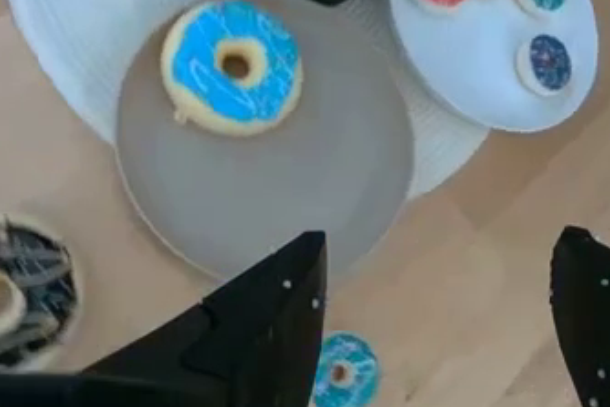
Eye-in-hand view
> Select right or left: which side of the mini blue donut near (x=344, y=371) is the gripper on in the image?
[1] left [2] right
[2] right
> To put the mini blue donut near (x=344, y=371) at the light-blue donut near (x=232, y=66), which way in the frame must it move? Select up or down.
[1] down [2] up
[2] up
> is the light-blue donut near (x=232, y=66) right of the gripper?
[1] No [2] Yes
[1] No
> Will the fingertips go beyond the mini blue donut near (x=344, y=371) if the gripper is pushed forward 10 cm?
[1] Yes [2] No
[2] No
